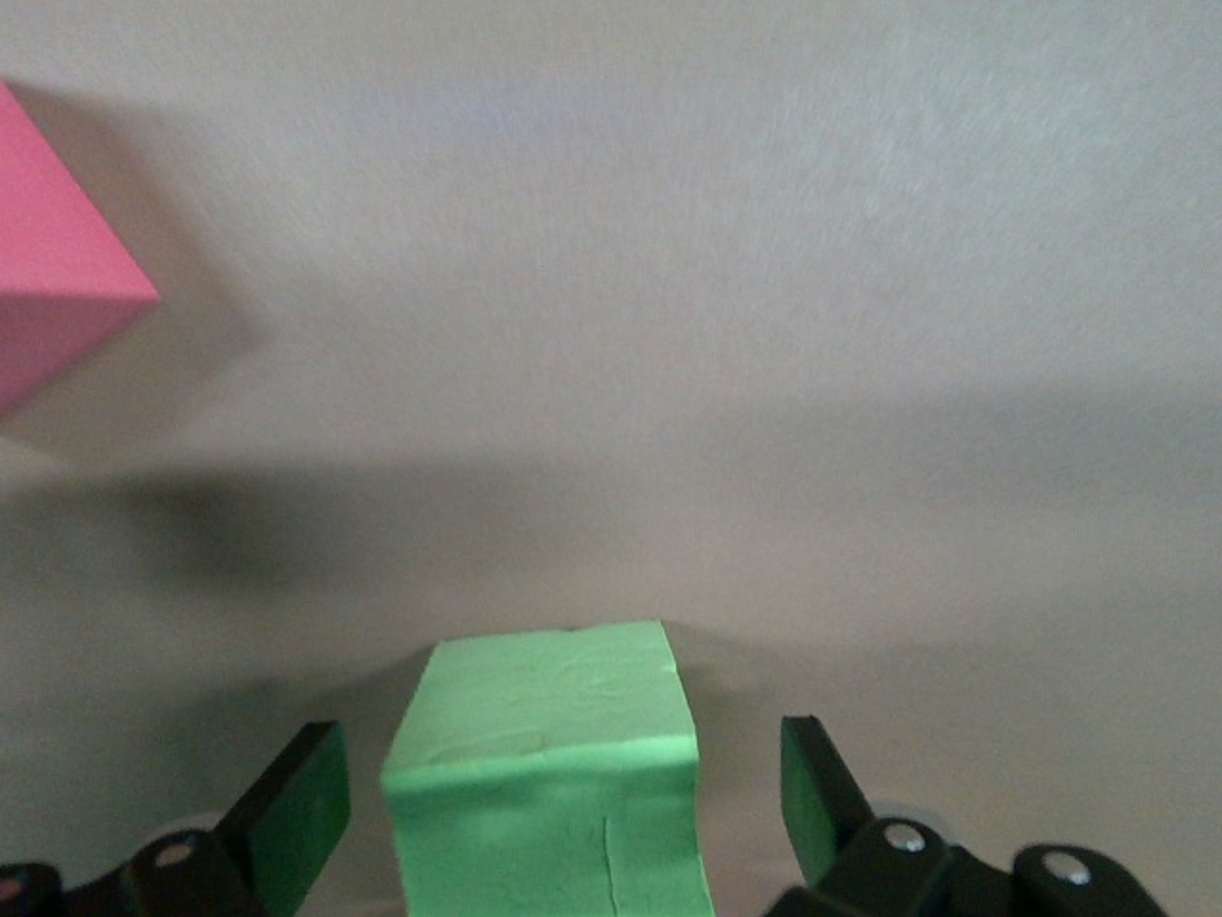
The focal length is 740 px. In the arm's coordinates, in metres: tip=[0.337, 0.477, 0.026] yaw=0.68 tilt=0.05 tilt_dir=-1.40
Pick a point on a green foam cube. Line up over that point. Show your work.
Green foam cube: pixel (547, 786)
Going straight down, the gripper lands at: (566, 730)
Gap right in the image ≈ -0.001 m
Gap up in the image ≈ 0.007 m, ignoring height (the point only appears below the landing spot because of the viewpoint)
Image right, in the arm's axes = (cos(yaw), sin(yaw)) = (cos(0.68), sin(0.68)) = (0.778, 0.629)
Image up, in the arm's axes = (-sin(yaw), cos(yaw)) = (-0.629, 0.778)
Move = gap right × image right + gap up × image up = -0.001 × (0.778, 0.629) + 0.007 × (-0.629, 0.778) = (-0.005, 0.005) m
New position = tip + move = (0.337, 0.477) + (-0.005, 0.005) = (0.332, 0.482) m
Distance to move = √((-0.005)² + 0.005²) = 0.007 m
Lined up to begin with (within 0.02 m)? 0.007 < 0.02, so yes
